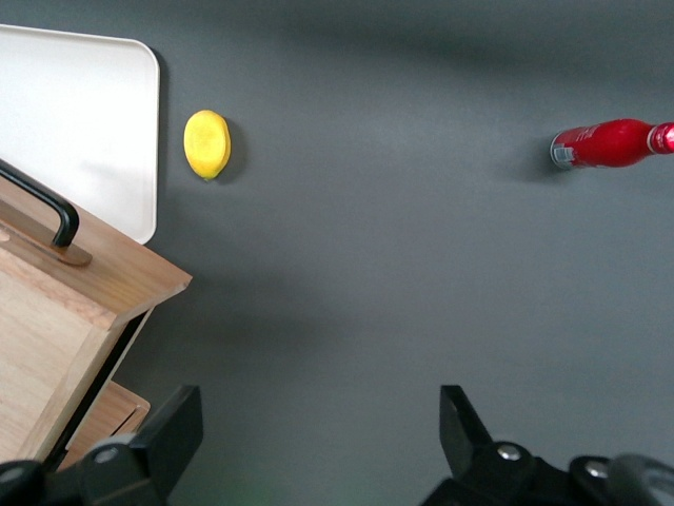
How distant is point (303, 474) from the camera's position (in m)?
0.642

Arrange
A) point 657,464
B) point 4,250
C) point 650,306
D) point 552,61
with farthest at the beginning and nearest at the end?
point 650,306
point 552,61
point 4,250
point 657,464

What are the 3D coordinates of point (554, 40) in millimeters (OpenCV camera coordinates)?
(279, -280, 528)

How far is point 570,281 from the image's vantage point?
588 mm

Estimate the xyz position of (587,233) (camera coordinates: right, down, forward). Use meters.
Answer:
(0.350, -0.028, 0.575)

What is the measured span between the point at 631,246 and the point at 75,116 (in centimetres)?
79.4

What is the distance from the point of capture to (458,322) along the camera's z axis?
0.597 m

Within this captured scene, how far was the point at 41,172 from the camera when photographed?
1.803ft

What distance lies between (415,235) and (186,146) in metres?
0.326

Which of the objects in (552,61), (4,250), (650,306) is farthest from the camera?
(650,306)

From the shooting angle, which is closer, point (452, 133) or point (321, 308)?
point (452, 133)

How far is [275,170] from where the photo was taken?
0.555 metres

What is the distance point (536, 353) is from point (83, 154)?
0.707m

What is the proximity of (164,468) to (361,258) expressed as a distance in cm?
47.4

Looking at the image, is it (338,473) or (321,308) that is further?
(338,473)

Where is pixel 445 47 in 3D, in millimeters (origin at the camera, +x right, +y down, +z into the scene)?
(136, -270, 529)

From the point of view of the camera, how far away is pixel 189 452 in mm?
128

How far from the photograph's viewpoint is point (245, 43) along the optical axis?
52.6 centimetres

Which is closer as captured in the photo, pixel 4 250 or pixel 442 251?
pixel 4 250

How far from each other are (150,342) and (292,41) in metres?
0.469

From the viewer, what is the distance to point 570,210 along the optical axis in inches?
22.39

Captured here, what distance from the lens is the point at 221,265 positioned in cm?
57.8

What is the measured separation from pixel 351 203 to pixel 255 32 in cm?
25.6
